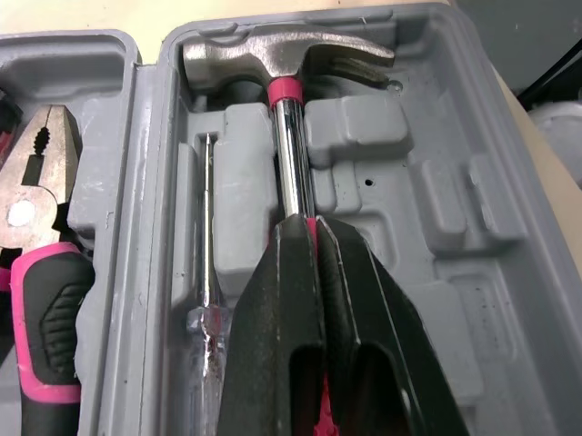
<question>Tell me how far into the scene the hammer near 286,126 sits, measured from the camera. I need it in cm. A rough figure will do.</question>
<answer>12</answer>
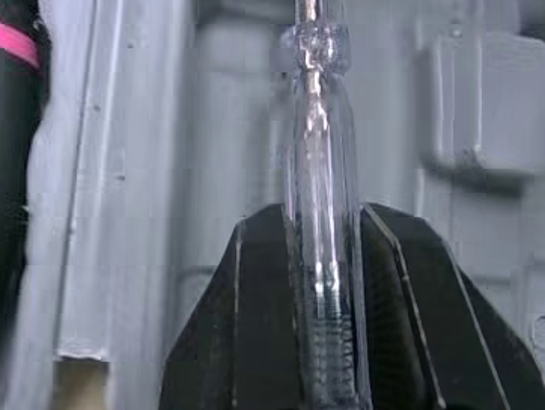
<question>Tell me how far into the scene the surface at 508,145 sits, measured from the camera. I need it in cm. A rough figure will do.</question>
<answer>13</answer>
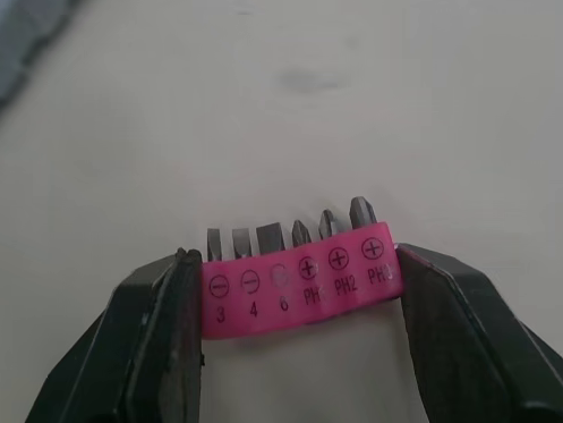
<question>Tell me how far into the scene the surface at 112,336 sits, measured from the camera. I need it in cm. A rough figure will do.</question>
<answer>6</answer>
